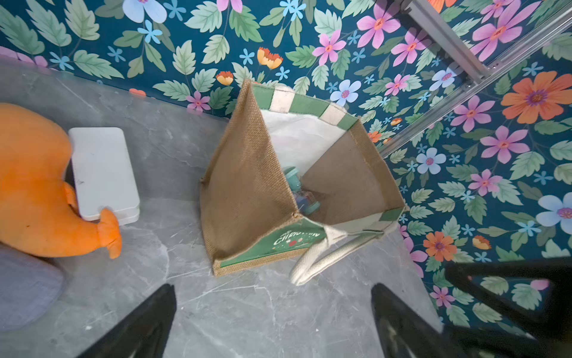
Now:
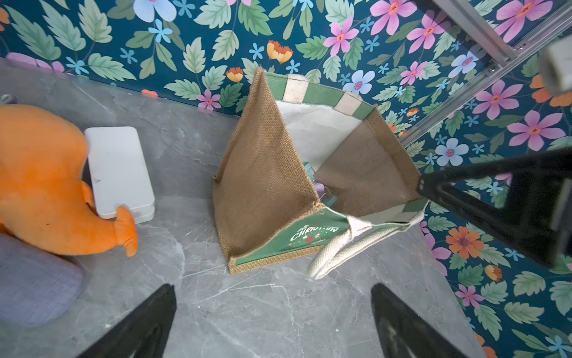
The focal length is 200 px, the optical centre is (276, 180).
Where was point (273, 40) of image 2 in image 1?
[263, 46]
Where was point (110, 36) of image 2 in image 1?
[97, 34]
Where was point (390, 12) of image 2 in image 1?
[376, 27]
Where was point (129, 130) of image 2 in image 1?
[115, 131]
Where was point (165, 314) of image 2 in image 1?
on the gripper
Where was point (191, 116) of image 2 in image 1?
[179, 117]
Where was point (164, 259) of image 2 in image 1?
[148, 261]
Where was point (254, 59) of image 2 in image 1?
[244, 64]
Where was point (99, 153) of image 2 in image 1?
[83, 154]
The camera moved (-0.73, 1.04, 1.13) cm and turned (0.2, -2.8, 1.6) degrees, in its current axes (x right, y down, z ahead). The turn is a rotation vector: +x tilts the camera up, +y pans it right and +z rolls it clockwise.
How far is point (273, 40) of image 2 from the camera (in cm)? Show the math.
Match in image 1: (263, 46)
Lens distortion: small, but non-square pixels can throw off triangulation
Estimated depth: about 42.4 cm
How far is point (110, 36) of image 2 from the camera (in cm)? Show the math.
Match in image 1: (97, 34)
Lens distortion: small, but non-square pixels can throw off triangulation
Estimated depth: about 36.6 cm
